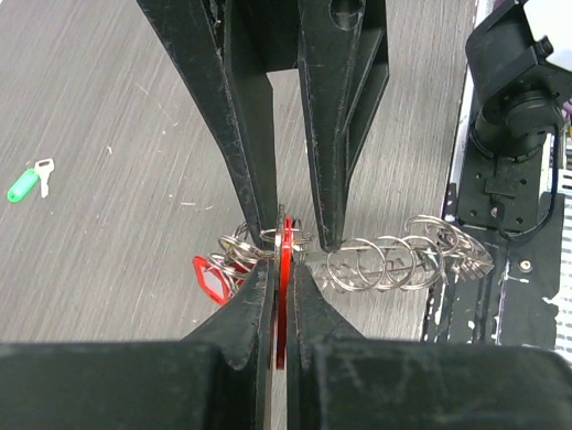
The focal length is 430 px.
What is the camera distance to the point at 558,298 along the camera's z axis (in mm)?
376

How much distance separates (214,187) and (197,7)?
37.1 cm

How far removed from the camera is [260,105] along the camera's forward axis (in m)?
0.160

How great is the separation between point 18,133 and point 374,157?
46.7cm

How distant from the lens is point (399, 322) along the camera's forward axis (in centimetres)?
39.4

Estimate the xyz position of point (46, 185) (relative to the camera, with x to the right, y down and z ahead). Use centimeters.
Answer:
(-29.6, -3.6, 53.0)

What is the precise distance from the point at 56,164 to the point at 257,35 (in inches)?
18.43

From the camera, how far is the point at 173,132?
0.523 m

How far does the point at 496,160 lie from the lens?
420 mm

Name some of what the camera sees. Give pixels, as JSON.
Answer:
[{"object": "red key tag", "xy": [281, 291]}]

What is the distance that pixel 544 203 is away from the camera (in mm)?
404

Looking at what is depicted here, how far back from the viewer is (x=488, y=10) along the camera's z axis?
503 mm

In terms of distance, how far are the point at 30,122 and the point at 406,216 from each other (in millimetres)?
500

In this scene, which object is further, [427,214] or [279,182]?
[279,182]

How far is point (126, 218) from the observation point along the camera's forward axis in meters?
0.491

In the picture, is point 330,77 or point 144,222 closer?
point 330,77

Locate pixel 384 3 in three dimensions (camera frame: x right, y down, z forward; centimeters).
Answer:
(3.2, -7.0, 14.3)

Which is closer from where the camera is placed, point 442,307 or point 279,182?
point 442,307
